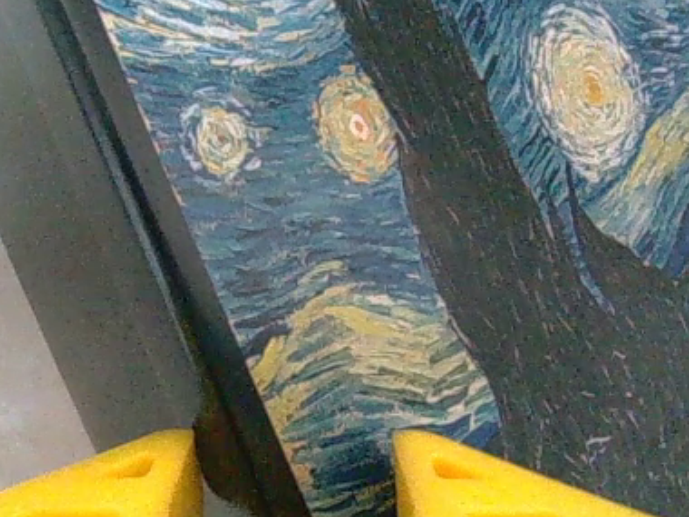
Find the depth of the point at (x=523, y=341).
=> It's about 116 millimeters away.
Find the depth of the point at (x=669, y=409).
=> It's about 137 millimeters away.
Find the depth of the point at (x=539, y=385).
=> It's about 117 millimeters away.
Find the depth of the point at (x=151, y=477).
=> It's about 77 millimeters away.
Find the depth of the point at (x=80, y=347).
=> It's about 127 millimeters away.
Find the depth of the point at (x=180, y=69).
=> It's about 83 millimeters away.
